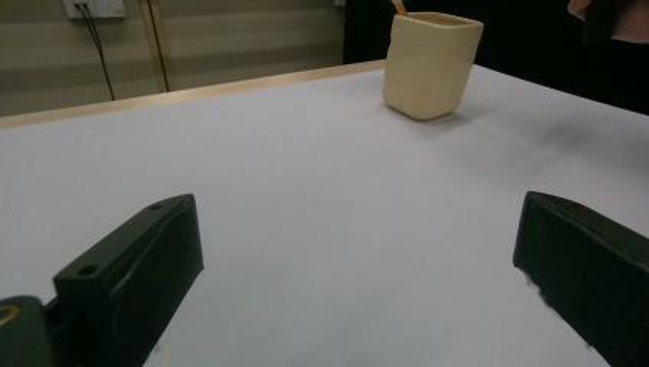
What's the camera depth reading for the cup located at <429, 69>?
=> 37.0 centimeters
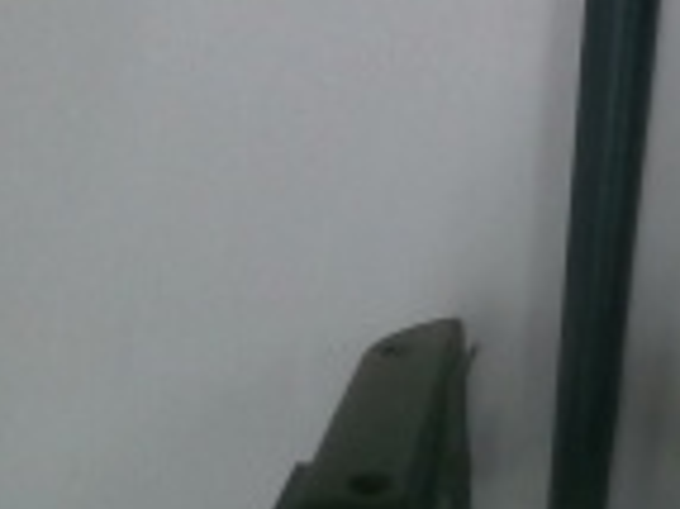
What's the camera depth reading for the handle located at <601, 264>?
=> 11.2 centimeters
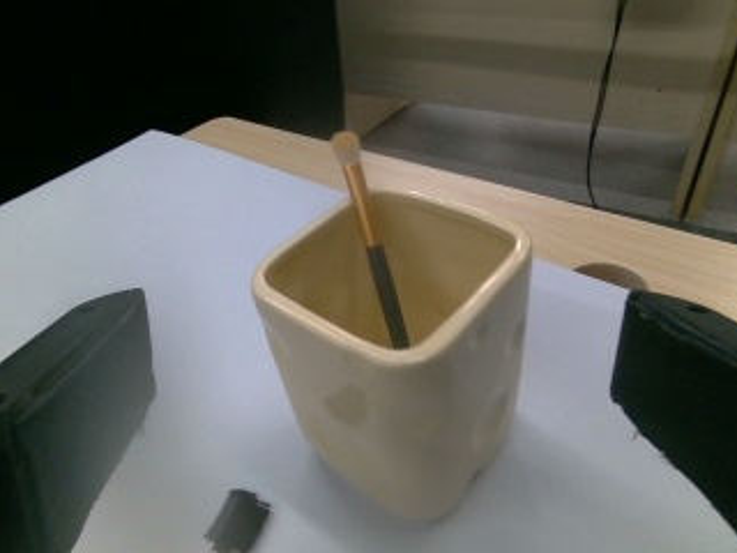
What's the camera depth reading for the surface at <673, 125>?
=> 127.7 centimeters
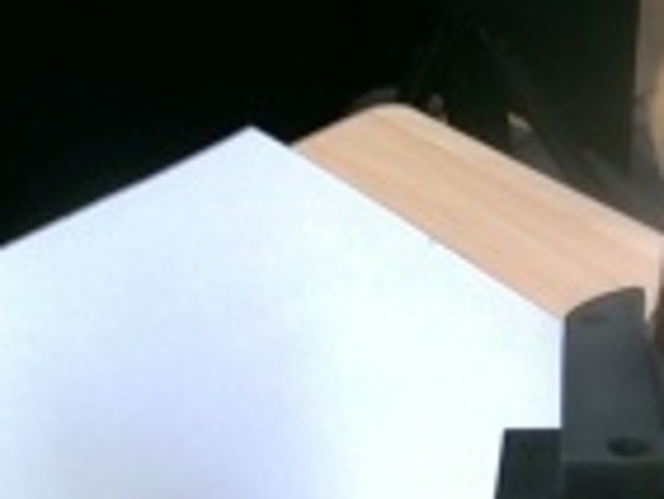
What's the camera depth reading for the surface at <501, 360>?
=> 45.5 centimeters
